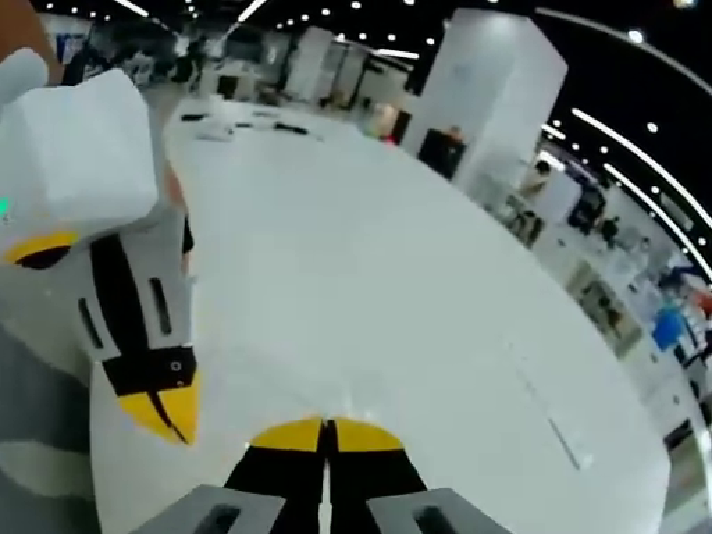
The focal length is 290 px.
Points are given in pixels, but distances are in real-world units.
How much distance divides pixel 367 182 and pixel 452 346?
1.823 ft

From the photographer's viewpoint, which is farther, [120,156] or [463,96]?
[463,96]

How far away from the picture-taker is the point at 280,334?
0.317 m

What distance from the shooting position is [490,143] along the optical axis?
7.316 ft

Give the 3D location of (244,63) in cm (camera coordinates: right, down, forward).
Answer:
(-190.1, -373.0, 409.7)

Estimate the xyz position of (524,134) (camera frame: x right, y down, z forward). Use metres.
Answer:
(1.669, -1.275, 2.299)

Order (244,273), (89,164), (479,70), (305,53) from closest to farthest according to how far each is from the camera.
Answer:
(89,164) < (244,273) < (479,70) < (305,53)

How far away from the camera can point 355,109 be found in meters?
5.333

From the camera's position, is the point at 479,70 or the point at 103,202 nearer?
the point at 103,202

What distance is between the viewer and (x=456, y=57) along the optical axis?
2176mm

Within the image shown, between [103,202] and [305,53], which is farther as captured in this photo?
[305,53]

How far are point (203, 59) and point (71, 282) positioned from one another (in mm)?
5100

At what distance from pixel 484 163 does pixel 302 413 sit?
2.640 meters

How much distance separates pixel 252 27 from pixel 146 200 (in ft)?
19.493

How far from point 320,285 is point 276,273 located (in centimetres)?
6.4

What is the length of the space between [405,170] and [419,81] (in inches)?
97.37

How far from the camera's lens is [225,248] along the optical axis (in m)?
0.393

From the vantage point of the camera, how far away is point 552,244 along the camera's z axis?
1.850 metres

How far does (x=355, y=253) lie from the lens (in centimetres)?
50.1

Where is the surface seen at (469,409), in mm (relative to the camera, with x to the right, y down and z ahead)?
(150, 180, 326)

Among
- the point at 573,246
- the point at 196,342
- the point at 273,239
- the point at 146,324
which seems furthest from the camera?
the point at 573,246

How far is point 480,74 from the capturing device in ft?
6.624

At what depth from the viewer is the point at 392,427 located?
0.899ft
